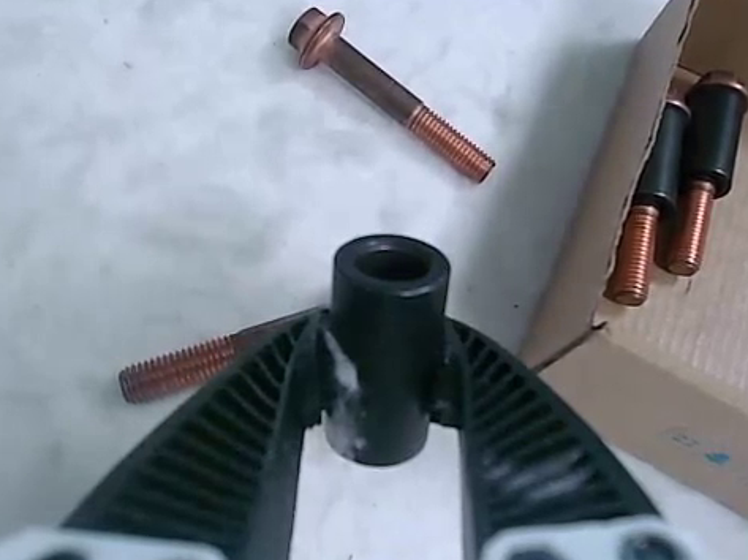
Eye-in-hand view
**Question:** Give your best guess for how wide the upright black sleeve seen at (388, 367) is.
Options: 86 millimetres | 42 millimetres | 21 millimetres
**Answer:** 21 millimetres

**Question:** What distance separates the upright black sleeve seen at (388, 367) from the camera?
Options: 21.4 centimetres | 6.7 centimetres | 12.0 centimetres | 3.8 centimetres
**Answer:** 12.0 centimetres

